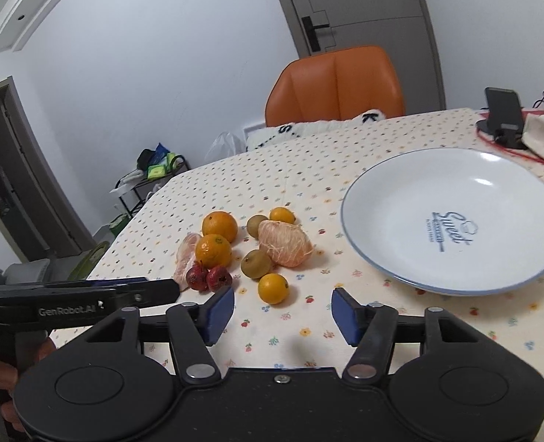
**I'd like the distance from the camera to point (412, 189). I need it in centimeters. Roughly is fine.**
Looks like 27 cm.

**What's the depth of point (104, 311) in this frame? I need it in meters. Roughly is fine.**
I'd estimate 0.13 m.

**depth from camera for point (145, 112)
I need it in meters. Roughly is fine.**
Point (145, 112) sits about 1.80 m away.

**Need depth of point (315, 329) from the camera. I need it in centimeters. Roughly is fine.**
Depth: 19 cm.

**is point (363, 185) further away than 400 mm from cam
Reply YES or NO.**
NO

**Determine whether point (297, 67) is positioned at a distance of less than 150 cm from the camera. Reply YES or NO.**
YES

